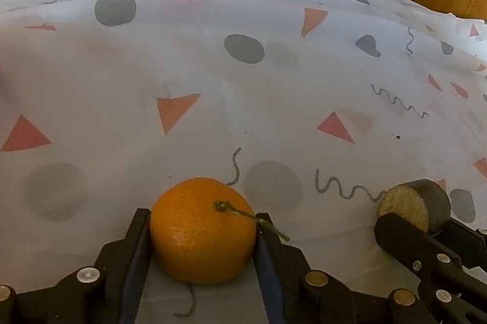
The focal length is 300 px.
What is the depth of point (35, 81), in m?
0.16
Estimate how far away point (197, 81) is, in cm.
18.2
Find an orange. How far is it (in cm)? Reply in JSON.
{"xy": [201, 244], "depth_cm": 9.4}
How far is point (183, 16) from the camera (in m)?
0.21
